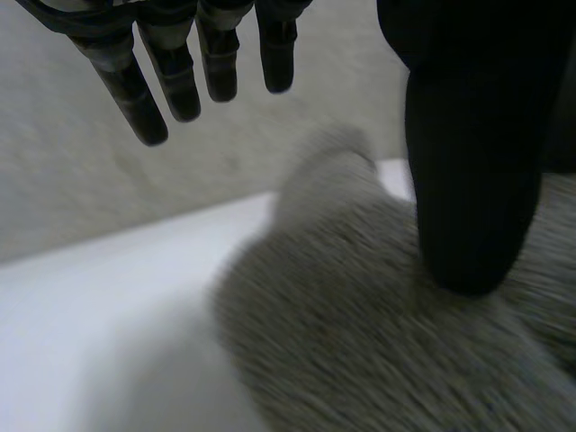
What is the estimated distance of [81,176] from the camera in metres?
0.54

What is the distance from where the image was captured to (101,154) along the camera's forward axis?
555mm

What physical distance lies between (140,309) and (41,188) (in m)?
0.29

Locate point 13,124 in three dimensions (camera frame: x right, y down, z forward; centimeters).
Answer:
(-38.6, -13.3, 49.1)

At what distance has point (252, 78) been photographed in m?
0.69

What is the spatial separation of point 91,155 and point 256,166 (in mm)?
292

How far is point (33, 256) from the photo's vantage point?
1.697 ft

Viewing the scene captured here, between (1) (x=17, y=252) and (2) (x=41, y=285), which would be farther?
(1) (x=17, y=252)

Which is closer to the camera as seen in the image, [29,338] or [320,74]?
[29,338]

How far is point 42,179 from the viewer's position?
51.6 centimetres

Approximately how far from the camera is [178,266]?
0.44m

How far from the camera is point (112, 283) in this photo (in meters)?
0.41

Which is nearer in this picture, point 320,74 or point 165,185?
point 165,185

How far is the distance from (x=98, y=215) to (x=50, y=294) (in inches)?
7.66

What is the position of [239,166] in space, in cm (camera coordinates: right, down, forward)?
(-9.6, -10.2, 68.9)

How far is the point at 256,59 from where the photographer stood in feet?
2.25

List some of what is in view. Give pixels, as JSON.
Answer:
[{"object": "towel", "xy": [360, 342]}]

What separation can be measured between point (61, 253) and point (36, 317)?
0.604 feet
